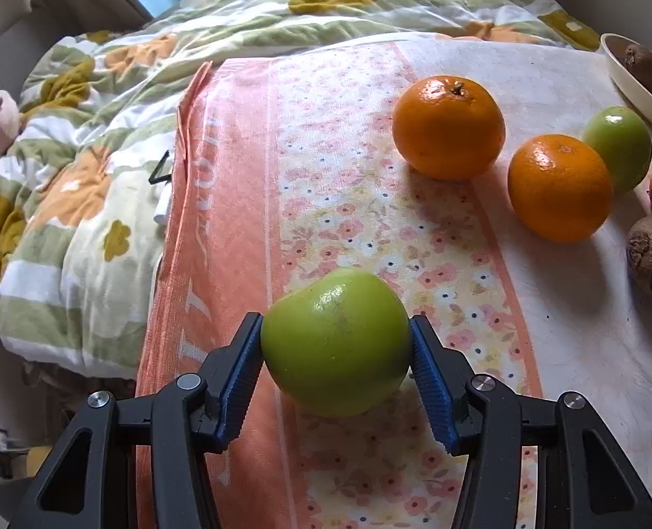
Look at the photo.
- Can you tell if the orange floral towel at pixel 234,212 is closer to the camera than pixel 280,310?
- no
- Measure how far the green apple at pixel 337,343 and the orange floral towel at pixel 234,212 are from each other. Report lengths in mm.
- 113 mm
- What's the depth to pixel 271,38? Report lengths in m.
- 0.569 m
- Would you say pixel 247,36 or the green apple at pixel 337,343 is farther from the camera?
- pixel 247,36
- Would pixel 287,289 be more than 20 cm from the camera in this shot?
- no
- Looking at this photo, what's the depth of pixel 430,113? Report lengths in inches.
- 5.2 in
